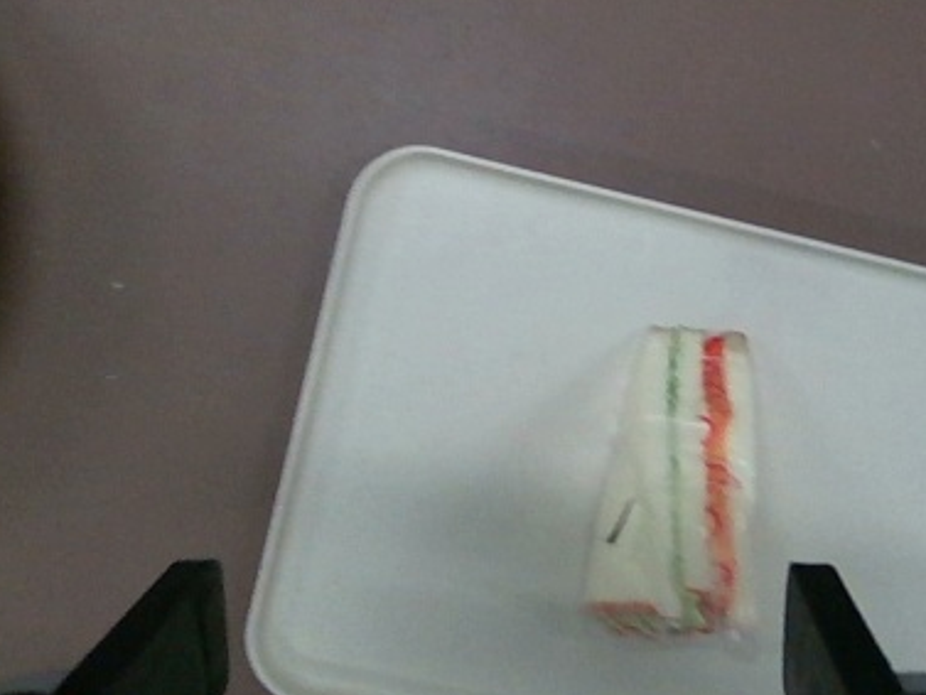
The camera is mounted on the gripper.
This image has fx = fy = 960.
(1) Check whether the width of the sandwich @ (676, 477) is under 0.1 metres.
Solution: yes
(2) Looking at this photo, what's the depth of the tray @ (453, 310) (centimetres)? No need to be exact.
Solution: Somewhere near 45 centimetres.
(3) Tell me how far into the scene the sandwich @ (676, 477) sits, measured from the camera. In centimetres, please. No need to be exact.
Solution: Looks like 42 centimetres.
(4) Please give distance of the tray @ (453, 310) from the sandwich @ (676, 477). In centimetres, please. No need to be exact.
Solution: Around 13 centimetres, point to point.
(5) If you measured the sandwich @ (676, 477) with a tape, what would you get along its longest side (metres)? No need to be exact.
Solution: Looks like 0.14 metres.
